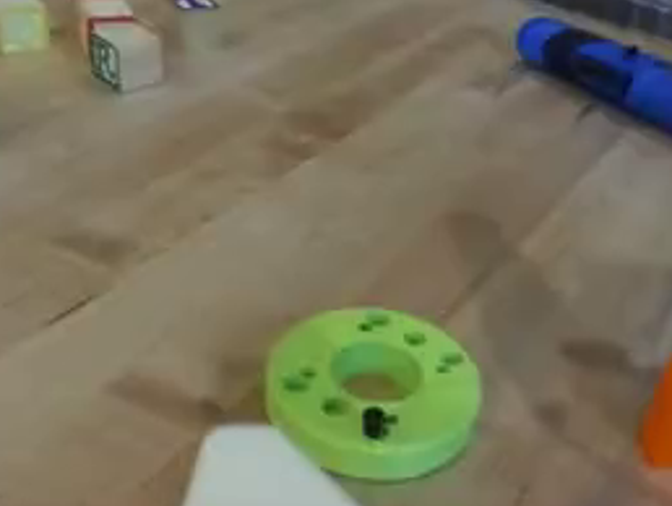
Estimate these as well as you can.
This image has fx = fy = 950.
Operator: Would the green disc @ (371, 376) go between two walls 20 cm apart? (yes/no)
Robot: yes
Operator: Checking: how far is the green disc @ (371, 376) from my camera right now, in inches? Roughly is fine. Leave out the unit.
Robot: 16
